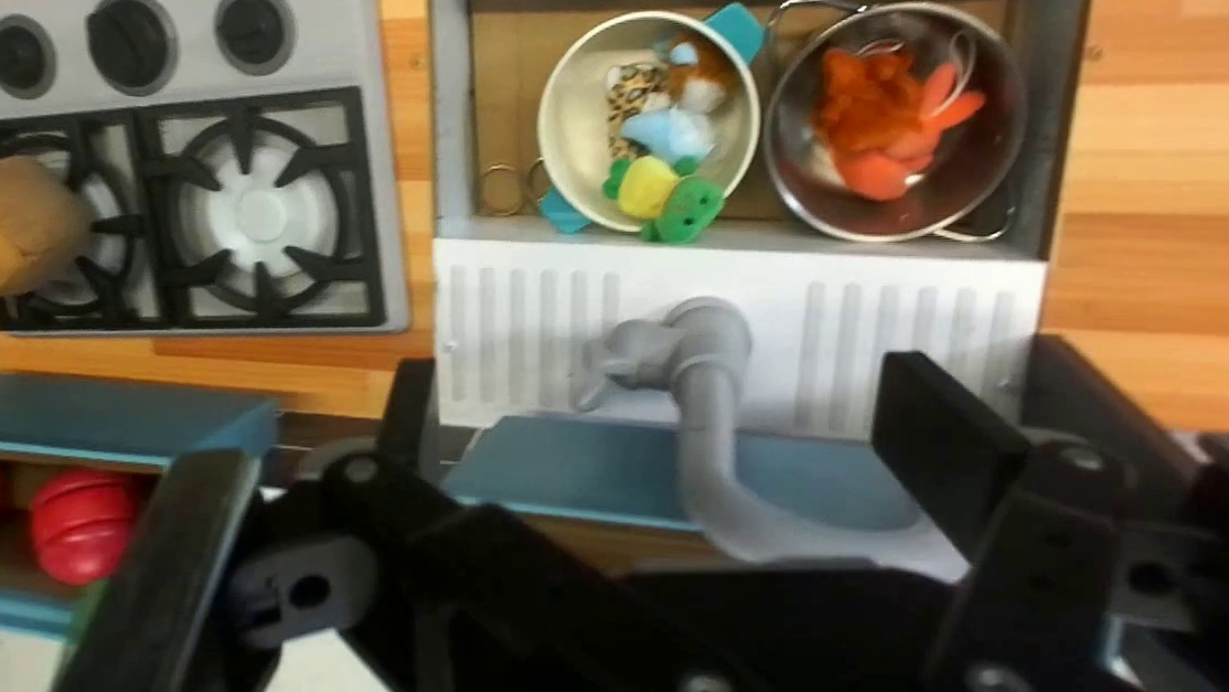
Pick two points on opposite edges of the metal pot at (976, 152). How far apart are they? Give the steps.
Real span: about 13.2 cm
Edge pixels: (766, 115), (1022, 127)
Span in the image = sqrt((1022 - 766)^2 + (127 - 115)^2) = 256 px
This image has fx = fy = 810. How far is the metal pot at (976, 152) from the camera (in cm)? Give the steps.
Distance = focal length * real span / span in the image = 810 * 13.2 / 256 = 41.8 cm
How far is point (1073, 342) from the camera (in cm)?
41.4
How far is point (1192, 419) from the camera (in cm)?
40.9
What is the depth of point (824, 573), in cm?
9.5
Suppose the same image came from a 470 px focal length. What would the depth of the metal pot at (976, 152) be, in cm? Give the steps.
Distance = focal length * real span / span in the image = 470 * 13.2 / 256 = 24.2 cm
